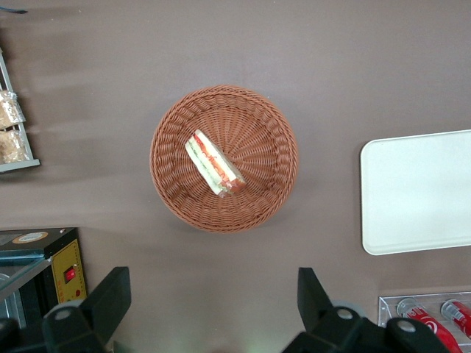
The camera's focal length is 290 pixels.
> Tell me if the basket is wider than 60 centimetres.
No.
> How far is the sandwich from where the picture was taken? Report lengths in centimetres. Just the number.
51.9
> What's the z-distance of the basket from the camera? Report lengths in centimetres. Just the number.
58.0
